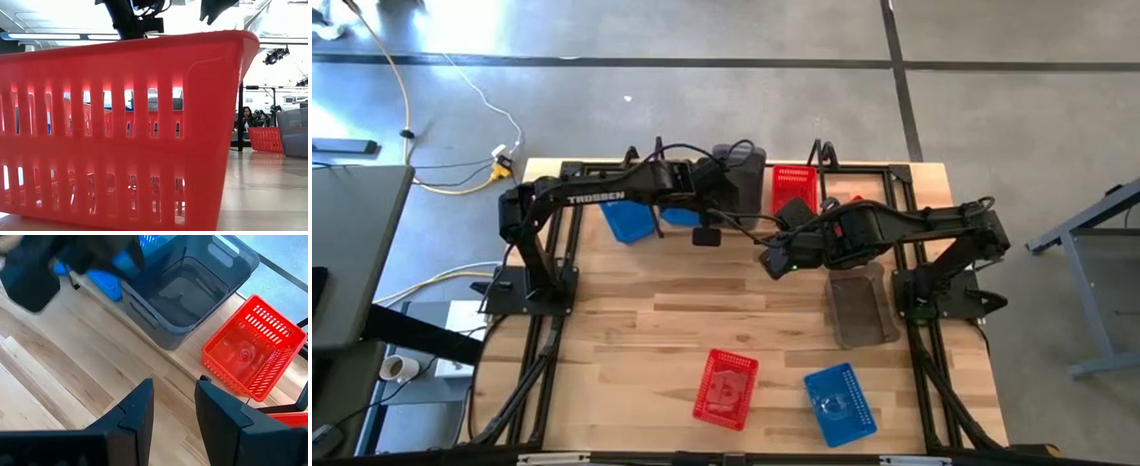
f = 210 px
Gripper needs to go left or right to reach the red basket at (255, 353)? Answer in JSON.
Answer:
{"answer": "right"}
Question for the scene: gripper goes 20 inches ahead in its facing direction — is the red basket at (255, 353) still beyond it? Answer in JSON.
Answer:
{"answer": false}
